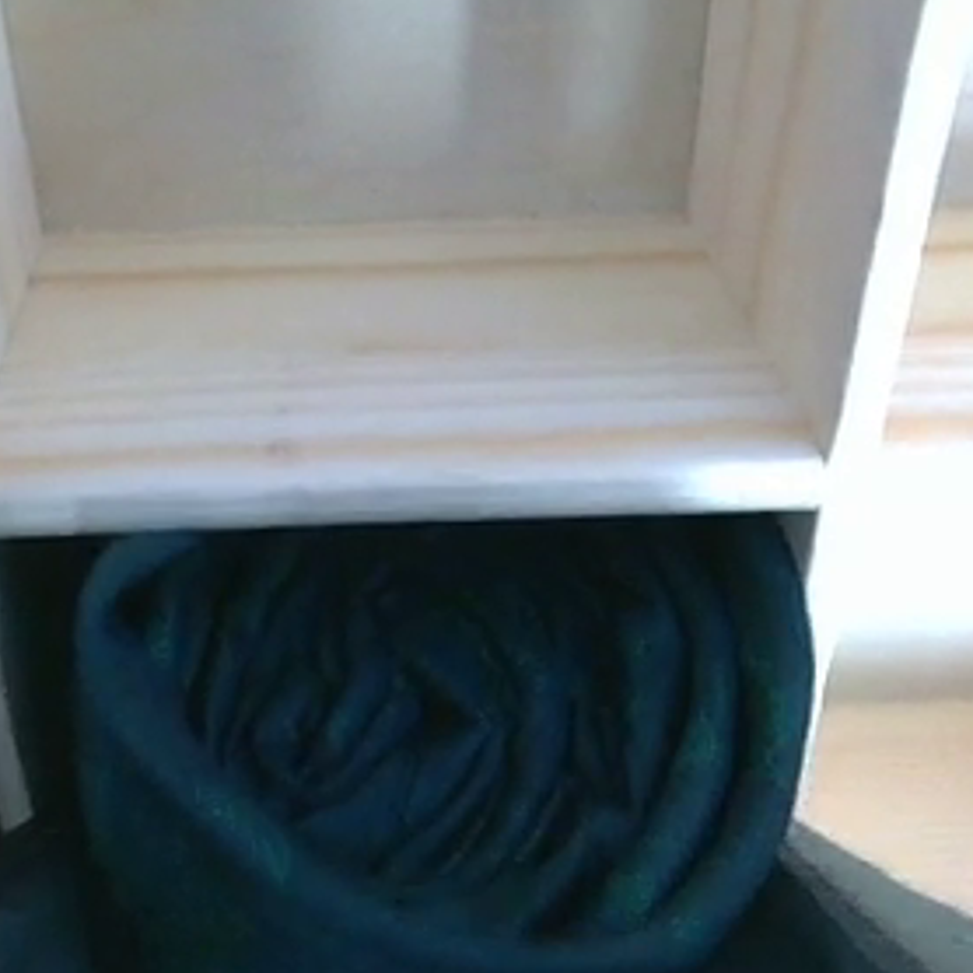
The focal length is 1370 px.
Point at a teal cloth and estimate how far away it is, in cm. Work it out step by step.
Position in the image: (442, 792)
Endpoints: (99, 905), (757, 887)
Size in pixels = sqrt((757 - 99)^2 + (905 - 887)^2) = 658 px
Actual size: about 5.7 cm
Distance = focal length * actual size / size in pixels = 1370 * 5.7 / 658 = 11.9 cm
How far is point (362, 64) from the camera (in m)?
0.140
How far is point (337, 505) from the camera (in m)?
0.113
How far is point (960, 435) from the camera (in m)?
0.121
